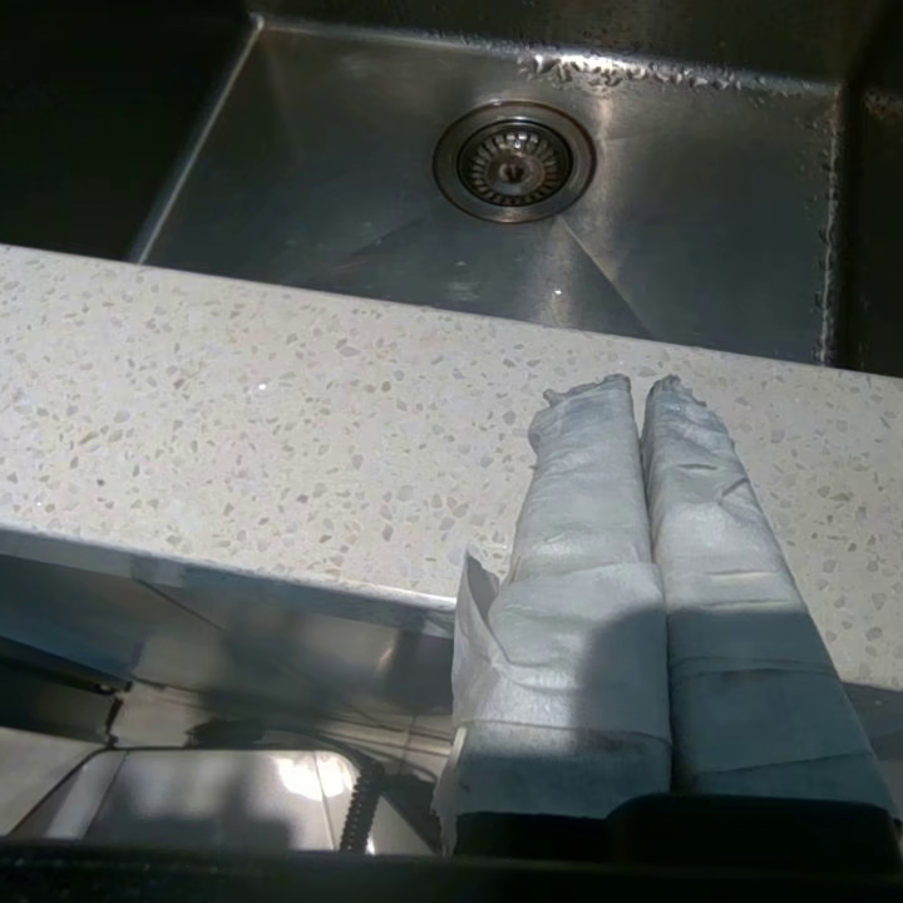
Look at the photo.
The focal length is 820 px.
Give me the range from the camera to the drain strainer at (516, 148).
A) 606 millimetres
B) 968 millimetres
A)
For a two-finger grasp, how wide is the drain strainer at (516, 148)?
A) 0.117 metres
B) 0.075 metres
A)
